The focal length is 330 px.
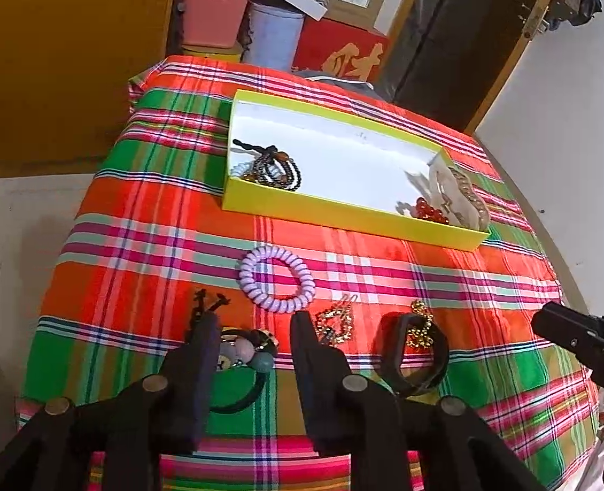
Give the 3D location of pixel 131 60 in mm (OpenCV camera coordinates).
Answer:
(-376, -424, 586)

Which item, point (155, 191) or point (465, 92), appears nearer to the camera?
point (155, 191)

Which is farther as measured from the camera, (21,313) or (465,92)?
(465,92)

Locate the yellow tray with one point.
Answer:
(346, 211)

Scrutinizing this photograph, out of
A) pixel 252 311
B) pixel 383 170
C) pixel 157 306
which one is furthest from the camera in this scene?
pixel 383 170

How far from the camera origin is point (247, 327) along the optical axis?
20.0 cm

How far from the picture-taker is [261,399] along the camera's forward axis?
0.177m

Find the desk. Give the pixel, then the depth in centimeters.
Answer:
(165, 202), 23.3 centimeters

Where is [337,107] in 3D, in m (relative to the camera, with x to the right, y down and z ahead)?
(0.054, -0.193, 0.433)

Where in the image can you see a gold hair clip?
(336, 323)

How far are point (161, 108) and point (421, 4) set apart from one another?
1.789 m

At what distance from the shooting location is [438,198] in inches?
13.78

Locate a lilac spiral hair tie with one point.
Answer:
(277, 282)

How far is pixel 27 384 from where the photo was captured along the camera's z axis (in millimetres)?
124

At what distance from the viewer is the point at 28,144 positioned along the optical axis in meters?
0.629

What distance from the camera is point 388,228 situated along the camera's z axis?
0.286 meters

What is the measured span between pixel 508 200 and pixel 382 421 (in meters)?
0.537

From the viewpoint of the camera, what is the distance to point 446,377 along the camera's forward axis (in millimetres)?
227

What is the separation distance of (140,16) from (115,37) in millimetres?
74

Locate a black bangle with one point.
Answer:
(413,360)

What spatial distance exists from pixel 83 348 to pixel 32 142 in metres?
0.835

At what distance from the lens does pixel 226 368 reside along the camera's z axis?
17.8cm
